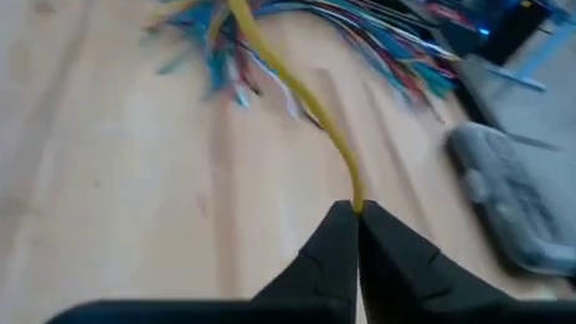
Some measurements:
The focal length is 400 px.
Query: For the log: distance between point x=392, y=130 and point x=21, y=224?
A. 11.5 in
B. 8.1 in
Result: A.
Query: Let me know the depth of point x=518, y=101.
A. 101.9 in
B. 220.0 in
Result: A.
Query: Could you figure out which of point x=423, y=272 and point x=392, y=130 is farther away?
A. point x=392, y=130
B. point x=423, y=272
Result: A.
